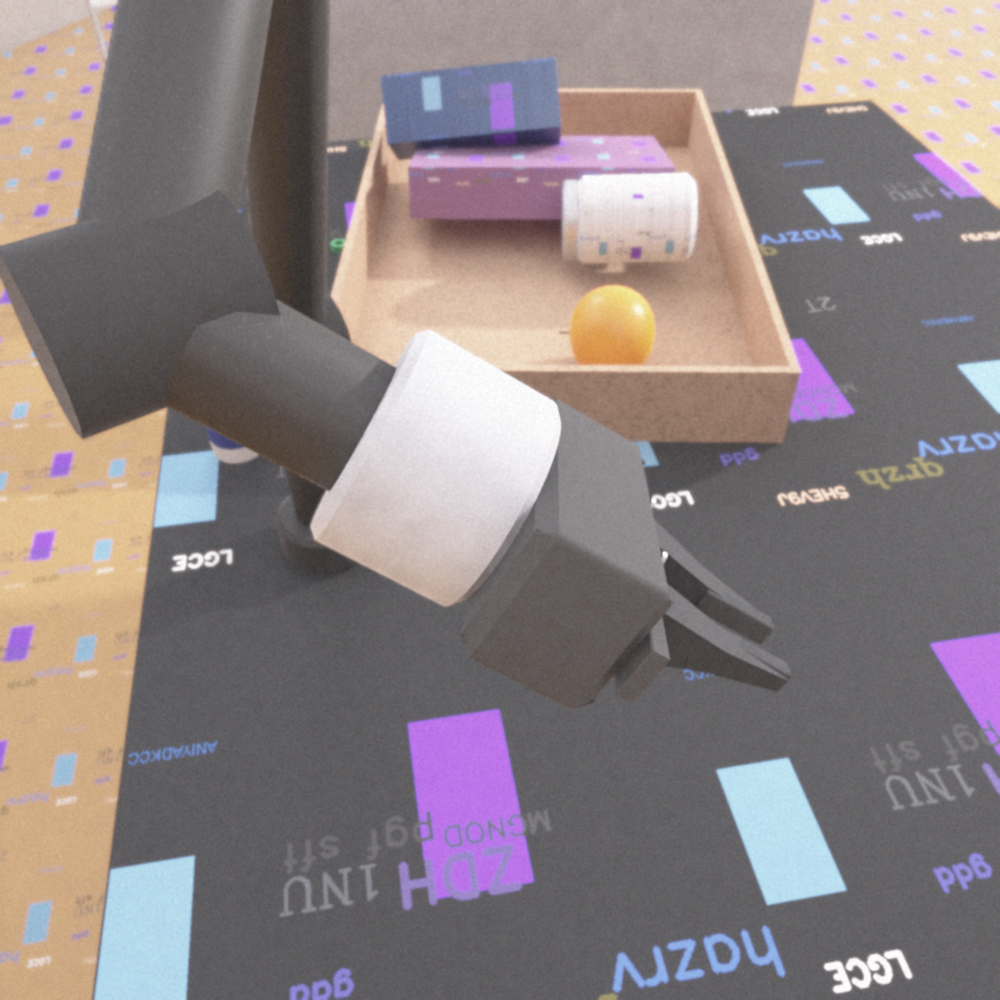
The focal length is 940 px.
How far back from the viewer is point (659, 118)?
1.215 metres

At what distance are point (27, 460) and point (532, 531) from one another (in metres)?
2.106

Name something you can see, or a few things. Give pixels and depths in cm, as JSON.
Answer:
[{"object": "box", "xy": [472, 107], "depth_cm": 102.5}]

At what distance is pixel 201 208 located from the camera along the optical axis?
254 mm

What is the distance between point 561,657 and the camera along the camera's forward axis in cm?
25.7

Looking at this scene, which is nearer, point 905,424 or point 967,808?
point 967,808

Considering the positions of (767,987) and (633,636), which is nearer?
(633,636)

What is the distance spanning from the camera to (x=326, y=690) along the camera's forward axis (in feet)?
2.087

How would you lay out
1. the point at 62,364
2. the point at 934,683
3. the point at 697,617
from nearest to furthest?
the point at 62,364 < the point at 697,617 < the point at 934,683

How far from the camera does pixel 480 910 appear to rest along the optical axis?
1.739ft

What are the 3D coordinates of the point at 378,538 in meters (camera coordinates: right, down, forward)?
(-0.033, 0.011, 0.259)

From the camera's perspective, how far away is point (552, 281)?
3.291 feet

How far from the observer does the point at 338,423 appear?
0.260 metres

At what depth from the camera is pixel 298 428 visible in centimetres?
25.9

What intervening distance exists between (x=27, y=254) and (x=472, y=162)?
2.716ft

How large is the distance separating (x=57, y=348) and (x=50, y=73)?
4.208 metres

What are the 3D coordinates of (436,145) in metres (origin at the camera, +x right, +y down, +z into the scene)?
(-0.071, -0.398, 1.057)

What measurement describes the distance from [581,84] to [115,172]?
1.430 meters
